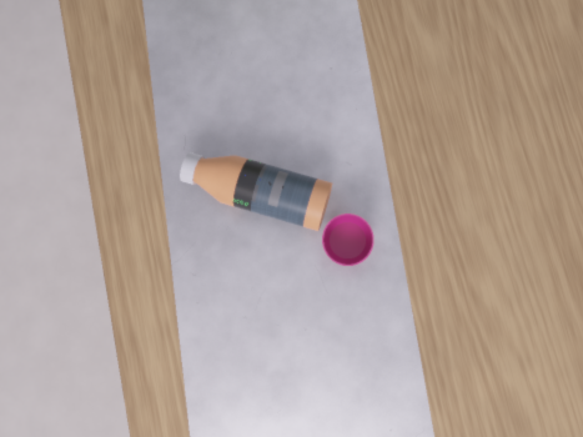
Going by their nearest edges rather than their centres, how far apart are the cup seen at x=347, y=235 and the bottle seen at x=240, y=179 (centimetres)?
0.5
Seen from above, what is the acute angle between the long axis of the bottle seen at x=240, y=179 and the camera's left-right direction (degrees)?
17
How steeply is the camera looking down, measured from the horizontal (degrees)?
84
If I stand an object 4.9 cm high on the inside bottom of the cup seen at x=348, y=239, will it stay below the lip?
No
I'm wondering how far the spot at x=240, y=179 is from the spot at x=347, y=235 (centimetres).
12.2
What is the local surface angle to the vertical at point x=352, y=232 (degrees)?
89
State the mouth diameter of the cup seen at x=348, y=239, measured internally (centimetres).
4.7
